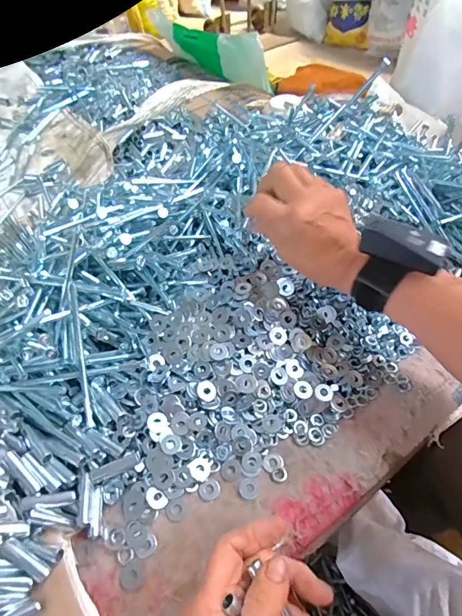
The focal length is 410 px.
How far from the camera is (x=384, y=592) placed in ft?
1.29

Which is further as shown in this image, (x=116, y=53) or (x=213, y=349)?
(x=116, y=53)

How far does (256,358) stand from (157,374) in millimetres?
104

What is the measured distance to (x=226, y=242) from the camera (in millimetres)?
511

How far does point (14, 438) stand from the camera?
1.218 feet

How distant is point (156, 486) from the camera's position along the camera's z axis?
0.37 m

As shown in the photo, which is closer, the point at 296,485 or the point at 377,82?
the point at 296,485

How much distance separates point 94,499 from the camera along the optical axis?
36.3 cm

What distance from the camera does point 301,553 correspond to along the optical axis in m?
0.33

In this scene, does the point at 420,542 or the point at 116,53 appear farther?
the point at 116,53

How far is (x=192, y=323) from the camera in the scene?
17.64 inches

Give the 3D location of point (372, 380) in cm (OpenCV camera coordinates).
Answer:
(14.6, 7.5, 42.7)

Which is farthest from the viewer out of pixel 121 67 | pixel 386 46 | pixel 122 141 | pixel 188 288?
pixel 386 46

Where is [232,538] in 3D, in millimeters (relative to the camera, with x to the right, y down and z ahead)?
(1, 161, 289)

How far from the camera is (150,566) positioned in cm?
33.4

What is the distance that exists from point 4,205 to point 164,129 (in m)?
0.32

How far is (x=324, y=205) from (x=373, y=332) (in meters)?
0.16

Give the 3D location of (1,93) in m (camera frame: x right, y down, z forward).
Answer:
(-0.558, -0.523, 1.015)

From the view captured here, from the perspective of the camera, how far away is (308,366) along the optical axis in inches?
16.78

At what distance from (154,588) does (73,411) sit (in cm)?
16.8

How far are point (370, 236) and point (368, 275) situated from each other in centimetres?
4.0

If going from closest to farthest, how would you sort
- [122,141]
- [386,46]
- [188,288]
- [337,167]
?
[188,288] → [337,167] → [122,141] → [386,46]

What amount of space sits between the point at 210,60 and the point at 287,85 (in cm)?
50.5
